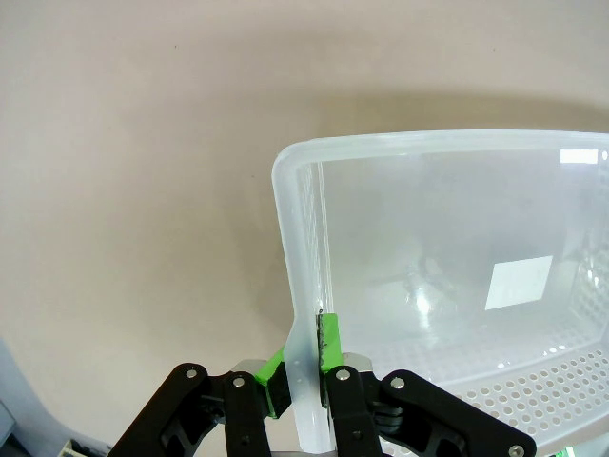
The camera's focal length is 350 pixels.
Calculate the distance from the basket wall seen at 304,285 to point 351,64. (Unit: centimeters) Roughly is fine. 12
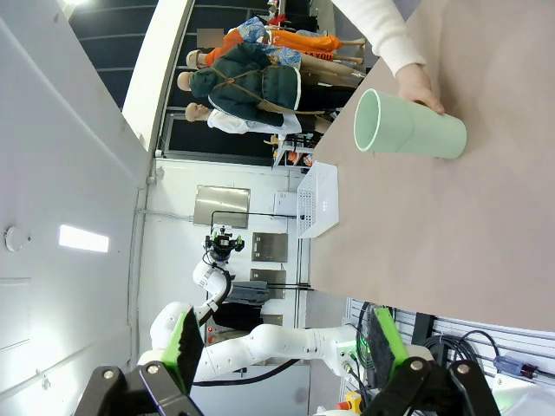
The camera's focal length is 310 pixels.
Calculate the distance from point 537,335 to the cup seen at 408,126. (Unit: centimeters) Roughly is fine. 38
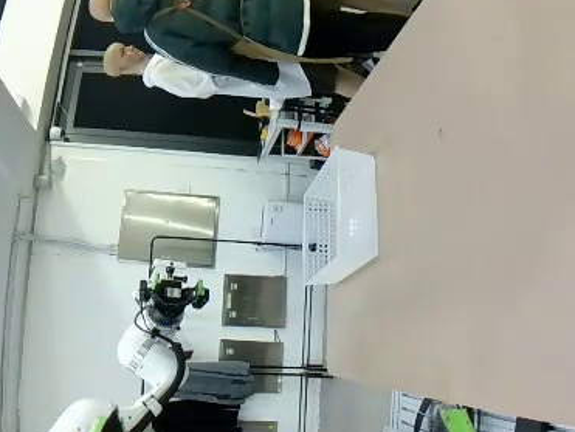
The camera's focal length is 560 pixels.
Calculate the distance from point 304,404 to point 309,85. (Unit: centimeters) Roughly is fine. 248
